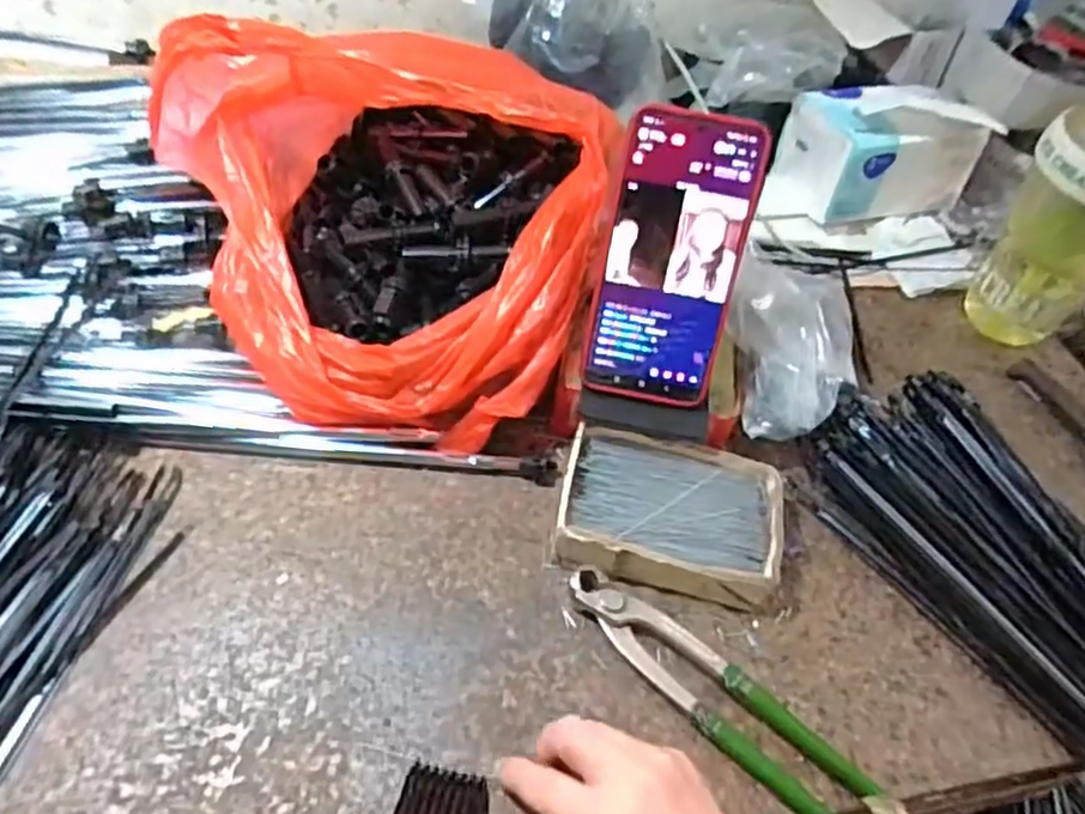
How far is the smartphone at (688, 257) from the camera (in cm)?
44.6
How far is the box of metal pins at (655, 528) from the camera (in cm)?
47.0
